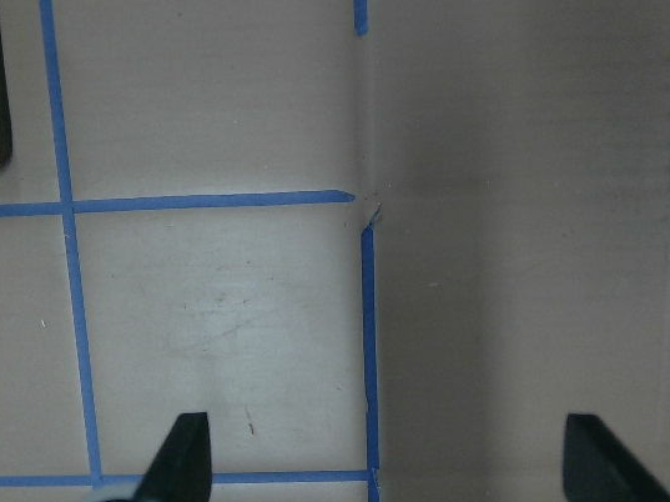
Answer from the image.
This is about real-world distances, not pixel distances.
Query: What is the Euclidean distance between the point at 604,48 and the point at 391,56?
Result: 0.159 m
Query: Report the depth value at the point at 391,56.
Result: 0.436 m
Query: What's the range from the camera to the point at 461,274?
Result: 0.462 m
